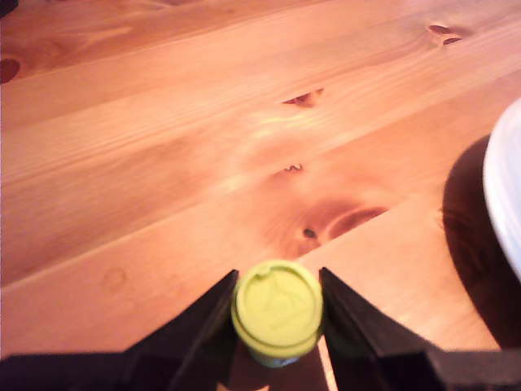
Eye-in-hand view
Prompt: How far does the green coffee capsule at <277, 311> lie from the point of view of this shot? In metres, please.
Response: The distance from the camera to the green coffee capsule at <277, 311> is 0.108 m.

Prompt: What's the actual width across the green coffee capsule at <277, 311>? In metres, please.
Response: The real width of the green coffee capsule at <277, 311> is roughly 0.029 m.

